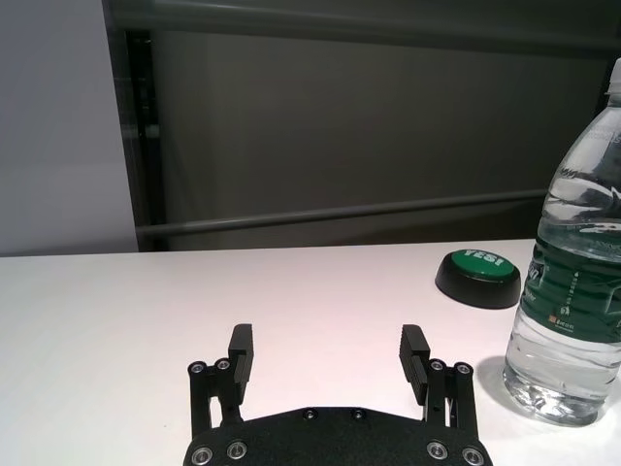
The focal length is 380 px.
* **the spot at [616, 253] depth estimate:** 208 millimeters
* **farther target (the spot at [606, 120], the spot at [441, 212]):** The spot at [441, 212]
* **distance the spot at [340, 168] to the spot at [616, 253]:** 730 millimeters
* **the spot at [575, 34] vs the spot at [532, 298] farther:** The spot at [575, 34]
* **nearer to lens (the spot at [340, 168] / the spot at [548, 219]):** The spot at [548, 219]
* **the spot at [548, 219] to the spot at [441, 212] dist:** 836 millimeters
